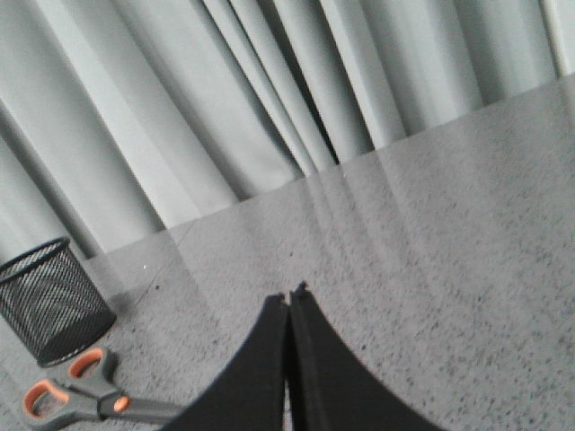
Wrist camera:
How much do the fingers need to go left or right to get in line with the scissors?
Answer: I'd say 15 cm left.
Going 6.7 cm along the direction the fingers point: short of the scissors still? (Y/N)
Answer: Y
